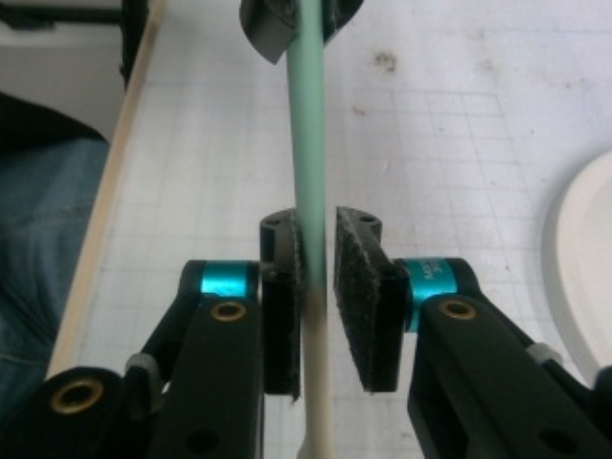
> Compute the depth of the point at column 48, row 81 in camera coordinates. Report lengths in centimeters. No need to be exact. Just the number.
115
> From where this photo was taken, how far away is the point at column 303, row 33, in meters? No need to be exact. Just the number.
0.09
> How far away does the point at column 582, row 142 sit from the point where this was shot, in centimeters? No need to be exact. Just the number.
27
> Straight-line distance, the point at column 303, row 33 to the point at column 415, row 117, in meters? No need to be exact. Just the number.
0.21
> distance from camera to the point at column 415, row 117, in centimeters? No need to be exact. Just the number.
28
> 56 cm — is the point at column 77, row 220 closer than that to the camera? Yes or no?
yes
